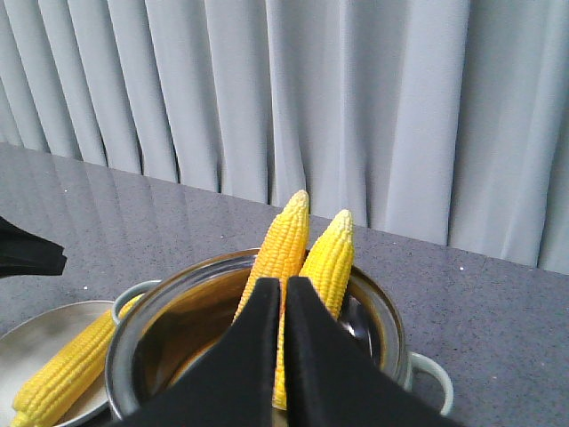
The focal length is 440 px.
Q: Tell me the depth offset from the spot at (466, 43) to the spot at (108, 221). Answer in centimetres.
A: 28.1 cm
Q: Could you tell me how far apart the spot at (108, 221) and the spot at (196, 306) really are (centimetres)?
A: 48.4 cm
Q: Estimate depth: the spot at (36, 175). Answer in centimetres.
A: 110.1 cm
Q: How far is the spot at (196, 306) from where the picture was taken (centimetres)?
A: 43.5 cm
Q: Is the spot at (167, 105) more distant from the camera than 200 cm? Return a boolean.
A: false
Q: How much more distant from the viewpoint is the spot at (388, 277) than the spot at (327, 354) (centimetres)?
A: 55.6 cm
